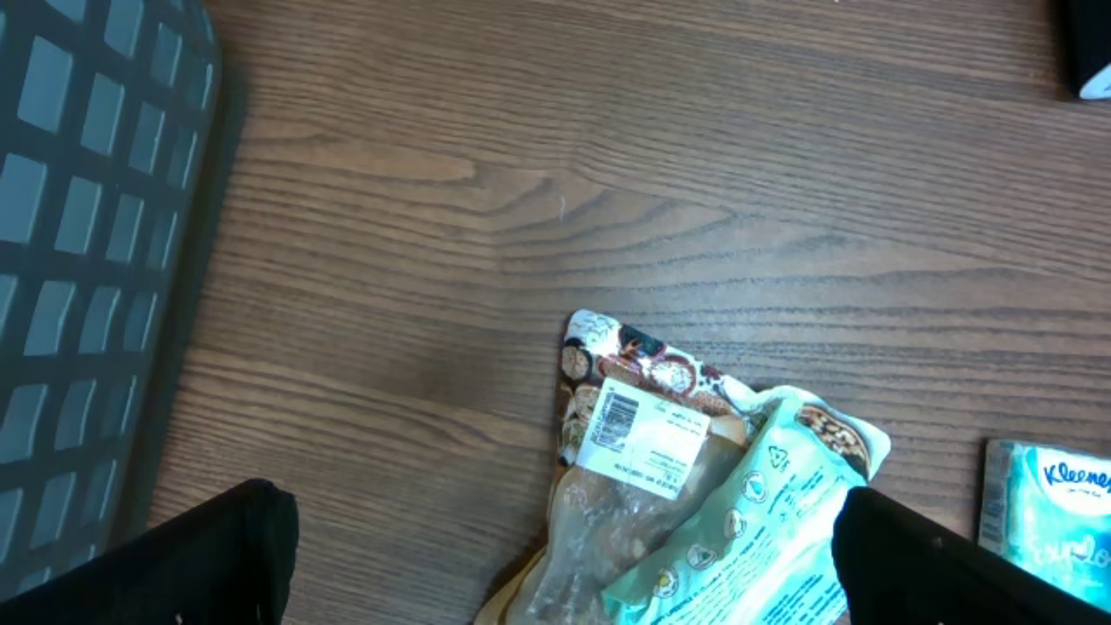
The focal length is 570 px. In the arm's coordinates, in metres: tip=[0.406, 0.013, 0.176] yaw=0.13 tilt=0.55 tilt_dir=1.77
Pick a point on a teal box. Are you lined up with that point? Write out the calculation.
Teal box: pixel (1047, 483)
Spot straight below the gripper: (570, 424)
Gap right in the image ≈ 0.210 m
Gap up in the image ≈ -0.024 m
Image right, in the arm's axes = (cos(yaw), sin(yaw)) = (cos(0.13), sin(0.13)) = (0.992, 0.130)
Image up, in the arm's axes = (-sin(yaw), cos(yaw)) = (-0.130, 0.992)
Move = gap right × image right + gap up × image up = 0.210 × (0.992, 0.130) + (-0.024) × (-0.130, 0.992) = (0.211, 0.003) m
New position = tip + move = (0.406, 0.013) + (0.211, 0.003) = (0.617, 0.016) m
Length of the move = √(0.211² + 0.003²) = 0.211 m
Lined up (within 0.02 m)? 0.211 ≥ 0.02, so no
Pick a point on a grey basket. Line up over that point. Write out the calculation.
Grey basket: pixel (110, 61)
Spot straight below the gripper: (570, 424)
Gap right in the image ≈ -0.156 m
Gap up in the image ≈ 0.126 m
Image right, in the arm's axes = (cos(yaw), sin(yaw)) = (cos(0.13), sin(0.13)) = (0.992, 0.130)
Image up, in the arm's axes = (-sin(yaw), cos(yaw)) = (-0.130, 0.992)
Move = gap right × image right + gap up × image up = -0.156 × (0.992, 0.130) + 0.126 × (-0.130, 0.992) = (-0.171, 0.105) m
New position = tip + move = (0.406, 0.013) + (-0.171, 0.105) = (0.235, 0.118) m
Length of the move = √((-0.171)² + 0.105²) = 0.201 m
Lined up to begin with (within 0.02 m)? 0.201 ≥ 0.02, so no
